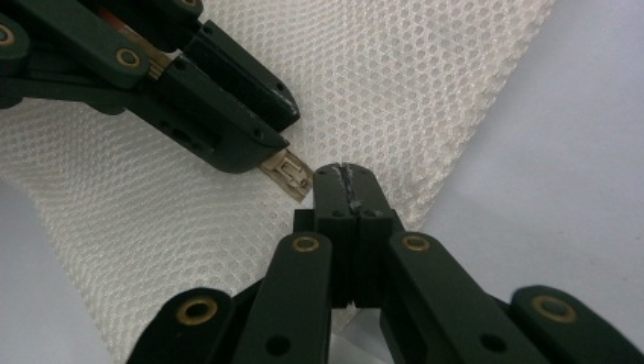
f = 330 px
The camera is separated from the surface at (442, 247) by 2.7 inches.
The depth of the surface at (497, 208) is 4.1 inches.
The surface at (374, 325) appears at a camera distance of 3.6 inches.
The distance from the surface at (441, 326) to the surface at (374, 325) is 1.8 inches.
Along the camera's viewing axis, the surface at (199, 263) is 4.1 inches out.
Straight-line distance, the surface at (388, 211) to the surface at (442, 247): 0.6 inches.
